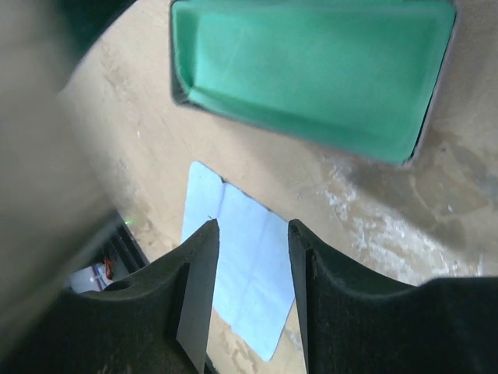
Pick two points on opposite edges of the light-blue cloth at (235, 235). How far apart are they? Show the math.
Actual size: about 15.2 cm
Opposite edges: (199, 163), (282, 328)
Size in the image = sqrt((282 - 199)^2 + (328 - 163)^2) = 185 px
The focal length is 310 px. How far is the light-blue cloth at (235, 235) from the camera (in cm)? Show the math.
Distance = focal length * actual size / size in the image = 310 * 15.2 / 185 = 25.5 cm
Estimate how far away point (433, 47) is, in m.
0.13
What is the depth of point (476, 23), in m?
0.12
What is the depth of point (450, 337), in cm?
3.3
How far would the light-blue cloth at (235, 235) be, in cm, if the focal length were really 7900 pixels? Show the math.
Distance = focal length * actual size / size in the image = 7900 * 15.2 / 185 = 649.1 cm
